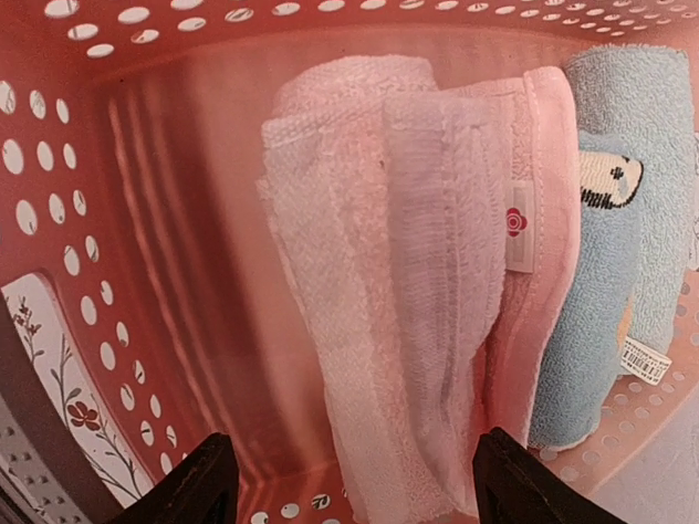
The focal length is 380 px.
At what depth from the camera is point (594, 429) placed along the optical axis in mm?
147

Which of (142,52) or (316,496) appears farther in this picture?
(316,496)

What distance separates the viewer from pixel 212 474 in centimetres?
7.9

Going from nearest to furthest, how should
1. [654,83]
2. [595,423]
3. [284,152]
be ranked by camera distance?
[284,152]
[654,83]
[595,423]

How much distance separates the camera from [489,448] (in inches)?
3.42

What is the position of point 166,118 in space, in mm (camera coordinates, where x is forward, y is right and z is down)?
(116, -65, -51)

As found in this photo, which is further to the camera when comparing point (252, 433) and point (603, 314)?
point (252, 433)

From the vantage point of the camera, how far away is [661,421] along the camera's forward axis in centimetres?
13.8

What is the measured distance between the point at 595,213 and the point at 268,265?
12.1 cm

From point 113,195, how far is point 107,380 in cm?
7.1

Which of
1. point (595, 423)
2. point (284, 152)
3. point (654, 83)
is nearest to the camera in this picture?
point (284, 152)

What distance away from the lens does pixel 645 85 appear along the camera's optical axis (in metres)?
0.114

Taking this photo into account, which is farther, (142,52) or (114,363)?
(114,363)

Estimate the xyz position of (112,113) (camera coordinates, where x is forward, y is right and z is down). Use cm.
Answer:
(10.9, -8.5, -5.3)

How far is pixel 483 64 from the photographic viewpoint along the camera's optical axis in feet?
0.481

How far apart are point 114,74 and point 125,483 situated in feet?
0.601

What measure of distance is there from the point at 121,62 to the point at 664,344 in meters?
0.277

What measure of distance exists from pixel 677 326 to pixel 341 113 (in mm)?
199

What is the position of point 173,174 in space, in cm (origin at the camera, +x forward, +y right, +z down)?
(12.2, -6.3, -3.1)

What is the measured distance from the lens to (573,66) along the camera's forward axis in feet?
0.453

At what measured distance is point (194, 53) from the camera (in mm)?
113

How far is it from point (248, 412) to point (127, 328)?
0.063 metres

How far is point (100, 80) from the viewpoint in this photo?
0.104 metres
